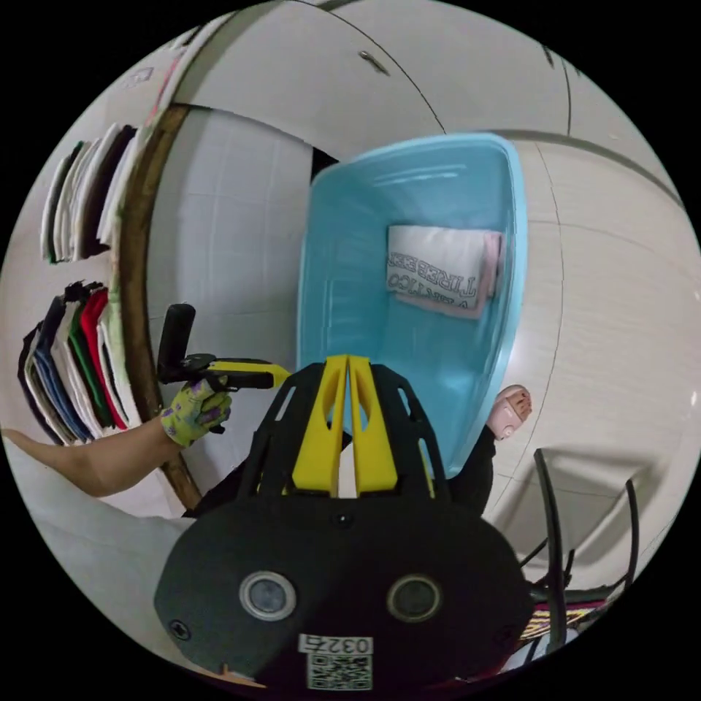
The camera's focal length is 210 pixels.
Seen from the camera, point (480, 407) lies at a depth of 0.23 meters.
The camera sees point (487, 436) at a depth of 0.44 meters.
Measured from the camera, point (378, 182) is 0.35 meters away.
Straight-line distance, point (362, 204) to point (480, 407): 0.50 meters.
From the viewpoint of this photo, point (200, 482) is 0.43 meters away.
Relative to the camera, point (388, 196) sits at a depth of 0.40 meters.
